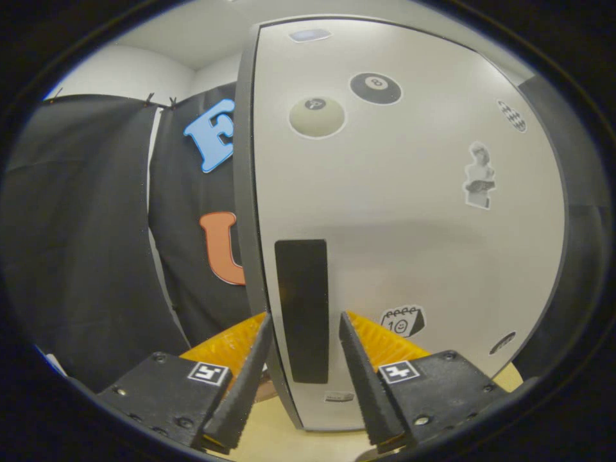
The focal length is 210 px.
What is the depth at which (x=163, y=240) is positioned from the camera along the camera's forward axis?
73.3 centimetres

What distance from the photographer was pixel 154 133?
0.726 meters

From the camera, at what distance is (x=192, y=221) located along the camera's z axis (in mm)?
719

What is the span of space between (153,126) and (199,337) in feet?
4.073

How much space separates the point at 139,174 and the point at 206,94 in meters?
0.586

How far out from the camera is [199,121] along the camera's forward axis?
29.08 inches

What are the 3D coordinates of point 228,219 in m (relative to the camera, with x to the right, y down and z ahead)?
(-0.282, -0.046, 0.694)

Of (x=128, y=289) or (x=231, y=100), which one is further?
(x=231, y=100)

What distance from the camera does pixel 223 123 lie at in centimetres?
72.4

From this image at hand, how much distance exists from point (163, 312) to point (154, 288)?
13.3 cm

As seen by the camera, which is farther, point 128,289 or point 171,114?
point 171,114

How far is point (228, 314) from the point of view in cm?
70.3

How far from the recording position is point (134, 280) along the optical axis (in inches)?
23.23

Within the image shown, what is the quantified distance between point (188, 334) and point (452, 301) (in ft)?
3.500

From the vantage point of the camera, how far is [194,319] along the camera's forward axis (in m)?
0.742

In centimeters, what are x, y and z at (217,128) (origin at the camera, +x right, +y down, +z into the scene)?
(-38.8, -51.6, 72.7)
